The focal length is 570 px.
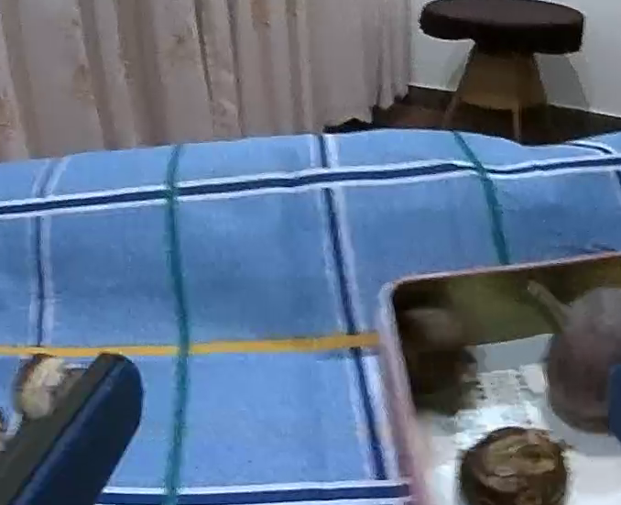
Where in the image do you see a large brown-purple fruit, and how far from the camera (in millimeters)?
(604,351), 181 millimeters

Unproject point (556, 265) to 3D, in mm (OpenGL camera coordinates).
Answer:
(101, -7, -217)

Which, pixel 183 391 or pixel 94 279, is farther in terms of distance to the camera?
pixel 94 279

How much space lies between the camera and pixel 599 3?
1951 mm

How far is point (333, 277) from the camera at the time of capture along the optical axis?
260mm

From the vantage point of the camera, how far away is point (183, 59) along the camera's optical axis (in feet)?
4.033

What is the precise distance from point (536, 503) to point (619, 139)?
21.8cm

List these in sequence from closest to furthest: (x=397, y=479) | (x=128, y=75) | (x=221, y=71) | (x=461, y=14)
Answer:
(x=397, y=479) < (x=128, y=75) < (x=221, y=71) < (x=461, y=14)

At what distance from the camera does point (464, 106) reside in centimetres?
194.9

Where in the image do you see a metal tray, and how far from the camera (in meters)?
(403, 397), 0.169 meters

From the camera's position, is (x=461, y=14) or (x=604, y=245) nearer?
(x=604, y=245)

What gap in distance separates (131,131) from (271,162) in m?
1.071

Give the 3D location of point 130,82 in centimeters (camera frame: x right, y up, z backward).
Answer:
(-42.2, 38.1, -120.3)

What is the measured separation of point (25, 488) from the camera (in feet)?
0.239

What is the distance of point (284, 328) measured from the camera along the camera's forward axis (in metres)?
0.259

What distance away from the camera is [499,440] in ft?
0.578

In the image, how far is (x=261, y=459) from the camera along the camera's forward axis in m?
0.207

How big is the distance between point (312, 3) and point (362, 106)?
52.0 cm

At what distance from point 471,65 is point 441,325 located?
6.251 ft
